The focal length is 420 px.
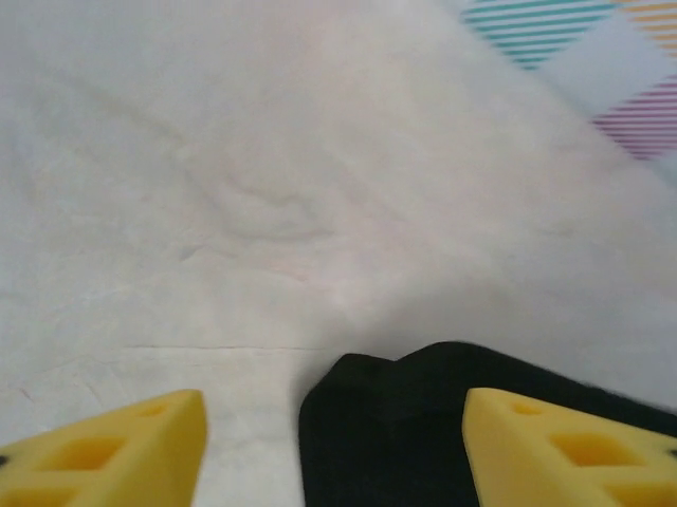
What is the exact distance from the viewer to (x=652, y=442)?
2.59 inches

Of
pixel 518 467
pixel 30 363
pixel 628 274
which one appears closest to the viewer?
pixel 518 467

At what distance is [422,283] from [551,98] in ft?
0.82

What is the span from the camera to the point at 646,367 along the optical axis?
354mm

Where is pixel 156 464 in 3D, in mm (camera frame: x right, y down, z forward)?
(-30, 36, 70)

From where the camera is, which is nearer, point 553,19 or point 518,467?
point 518,467

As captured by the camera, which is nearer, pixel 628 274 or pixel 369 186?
pixel 369 186

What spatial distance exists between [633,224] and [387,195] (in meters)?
0.28

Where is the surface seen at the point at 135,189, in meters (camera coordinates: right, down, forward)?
(-0.097, -0.032, 0.204)

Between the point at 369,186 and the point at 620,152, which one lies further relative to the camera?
the point at 620,152

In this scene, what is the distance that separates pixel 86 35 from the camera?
0.690 ft

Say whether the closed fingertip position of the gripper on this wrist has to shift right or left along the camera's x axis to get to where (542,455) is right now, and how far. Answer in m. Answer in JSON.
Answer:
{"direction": "right", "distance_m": 0.031}

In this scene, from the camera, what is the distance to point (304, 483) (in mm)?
207

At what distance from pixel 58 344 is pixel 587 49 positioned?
43.2 centimetres

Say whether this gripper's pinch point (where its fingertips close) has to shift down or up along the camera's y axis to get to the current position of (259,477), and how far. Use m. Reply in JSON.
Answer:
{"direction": "down", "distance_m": 0.073}

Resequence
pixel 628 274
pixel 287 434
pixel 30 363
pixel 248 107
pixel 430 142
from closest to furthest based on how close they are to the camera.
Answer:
pixel 30 363, pixel 287 434, pixel 248 107, pixel 430 142, pixel 628 274

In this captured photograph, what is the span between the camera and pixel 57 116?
0.20 m

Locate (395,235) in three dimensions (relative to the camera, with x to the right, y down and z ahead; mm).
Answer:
(40, -13, 268)

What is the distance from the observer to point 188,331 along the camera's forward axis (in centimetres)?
20.0

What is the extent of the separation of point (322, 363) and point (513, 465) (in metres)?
0.16

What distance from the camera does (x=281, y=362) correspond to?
21.7 centimetres

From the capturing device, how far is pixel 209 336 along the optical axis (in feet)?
0.67

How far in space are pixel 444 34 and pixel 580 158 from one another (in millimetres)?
172

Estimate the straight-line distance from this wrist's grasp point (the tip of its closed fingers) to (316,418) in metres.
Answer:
0.13

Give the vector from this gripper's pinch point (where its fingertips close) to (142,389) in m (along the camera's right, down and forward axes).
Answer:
(-0.086, 0.025, 0.093)

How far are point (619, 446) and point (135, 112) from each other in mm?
233

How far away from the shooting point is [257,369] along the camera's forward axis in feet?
0.69
